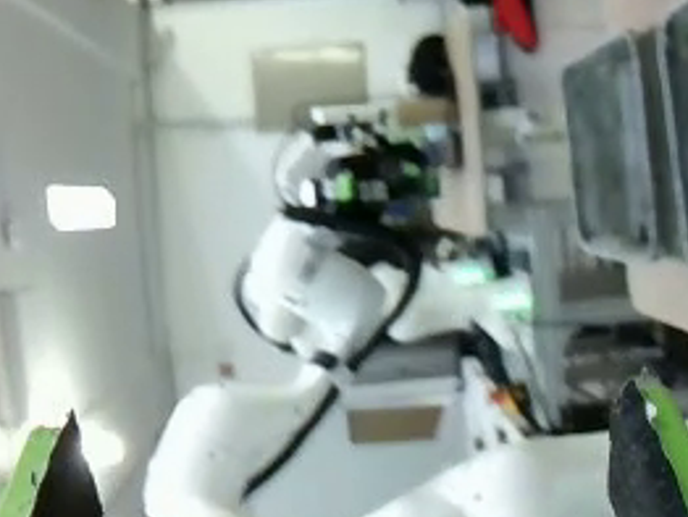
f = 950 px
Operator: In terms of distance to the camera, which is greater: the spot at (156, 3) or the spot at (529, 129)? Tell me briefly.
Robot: The more distant is the spot at (156, 3).
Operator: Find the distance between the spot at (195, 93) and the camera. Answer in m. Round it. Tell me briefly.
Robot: Roughly 5.5 meters from the viewpoint.
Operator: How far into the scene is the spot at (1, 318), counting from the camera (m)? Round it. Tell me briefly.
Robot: It's 3.4 meters away.
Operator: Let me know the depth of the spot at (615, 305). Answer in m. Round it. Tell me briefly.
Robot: Its depth is about 2.4 meters.
